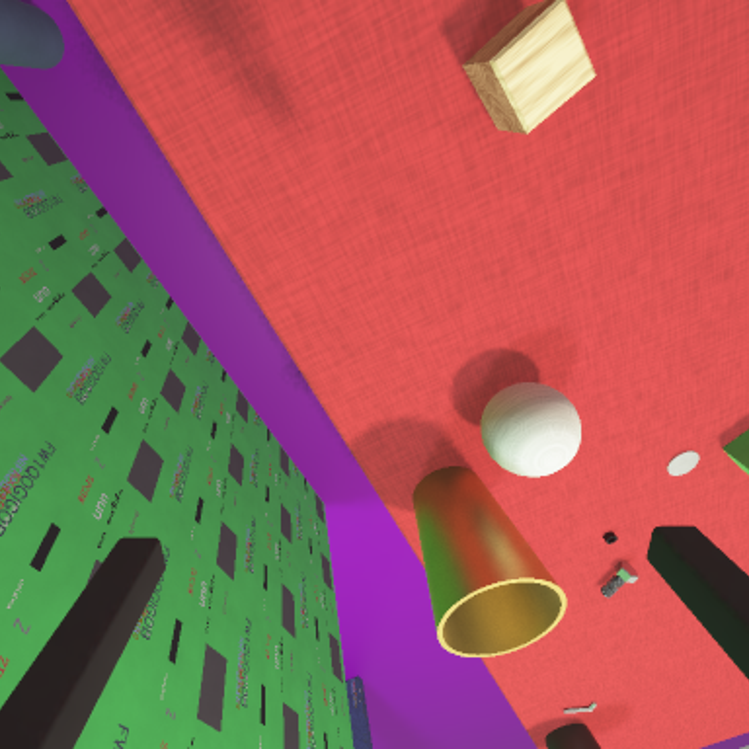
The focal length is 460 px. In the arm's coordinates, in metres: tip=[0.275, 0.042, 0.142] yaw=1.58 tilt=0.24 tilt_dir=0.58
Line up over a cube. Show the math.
Cube: pixel (531, 67)
Spot straight below the gripper: (329, 287)
Error right in the picture: about 0.080 m
Error up in the picture: about 0.094 m
Picture right, in the arm's axes = (cos(yaw), sin(yaw)) = (cos(1.58), sin(1.58)) = (-0.009, 1.000)
Picture up, in the arm's axes = (-sin(yaw), cos(yaw)) = (-1.000, -0.009)
Move = error right * picture right + error up * picture up = 0.080 * (-0.009, 1.000) + 0.094 * (-1.000, -0.009) = (-0.095, 0.079) m
Goal = tip + move = (0.275, 0.042) + (-0.095, 0.079) = (0.180, 0.121) m
Length of the move = sqrt((-0.095)^2 + 0.079^2) = 0.124 m
Lined up before the move (within 0.02 m)? 0.124 >= 0.02, so no
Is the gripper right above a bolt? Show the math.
Bolt: pixel (621, 576)
Spot straight below the gripper: (329, 287)
Error right in the picture: about 0.243 m
Error up in the picture: about -0.287 m
Picture right, in the arm's axes = (cos(yaw), sin(yaw)) = (cos(1.58), sin(1.58)) = (-0.009, 1.000)
Picture up, in the arm's axes = (-sin(yaw), cos(yaw)) = (-1.000, -0.009)
Move = error right * picture right + error up * picture up = 0.243 * (-0.009, 1.000) + (-0.287) * (-1.000, -0.009) = (0.285, 0.246) m
Goal = tip + move = (0.275, 0.042) + (0.285, 0.246) = (0.560, 0.288) m
Length of the move = sqrt(0.285^2 + 0.246^2) = 0.376 m
Lined up (within 0.02 m)? 0.376 >= 0.02, so no
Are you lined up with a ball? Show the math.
Ball: pixel (531, 430)
Spot straight below the gripper: (329, 287)
Error right in the picture: about 0.102 m
Error up in the picture: about -0.073 m
Picture right, in the arm's axes = (cos(yaw), sin(yaw)) = (cos(1.58), sin(1.58)) = (-0.009, 1.000)
Picture up, in the arm's axes = (-sin(yaw), cos(yaw)) = (-1.000, -0.009)
Move = error right * picture right + error up * picture up = 0.102 * (-0.009, 1.000) + (-0.073) * (-1.000, -0.009) = (0.072, 0.103) m
Goal = tip + move = (0.275, 0.042) + (0.072, 0.103) = (0.347, 0.145) m
Length of the move = sqrt(0.072^2 + 0.103^2) = 0.126 m
Lined up (within 0.02 m)? 0.126 >= 0.02, so no
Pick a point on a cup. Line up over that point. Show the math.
Cup: pixel (476, 562)
Spot straight below the gripper: (329, 287)
Error right in the picture: about 0.065 m
Error up in the picture: about -0.133 m
Picture right, in the arm's axes = (cos(yaw), sin(yaw)) = (cos(1.58), sin(1.58)) = (-0.009, 1.000)
Picture up, in the arm's axes = (-sin(yaw), cos(yaw)) = (-1.000, -0.009)
Move = error right * picture right + error up * picture up = 0.065 * (-0.009, 1.000) + (-0.133) * (-1.000, -0.009) = (0.132, 0.066) m
Goal = tip + move = (0.275, 0.042) + (0.132, 0.066) = (0.407, 0.108) m
Length of the move = sqrt(0.132^2 + 0.066^2) = 0.148 m
Lined up before the move (within 0.02 m)? 0.148 >= 0.02, so no
